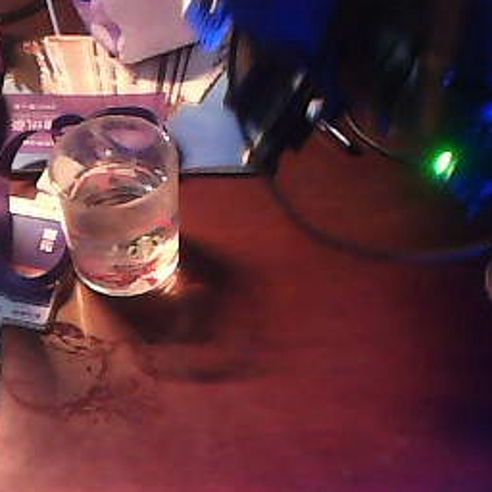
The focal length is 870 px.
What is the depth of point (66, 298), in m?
0.582
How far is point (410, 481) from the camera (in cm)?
50.3
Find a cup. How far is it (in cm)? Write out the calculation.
Pixel: (116, 160)
Endpoints: (114, 114), (114, 295)
Apparent size = 295 - 114 = 181 px
Actual size ≈ 11.5 cm
Depth = focal length × actual size / apparent size = 870 × 11.5 / 181 = 55.3 cm
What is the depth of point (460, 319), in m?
0.564
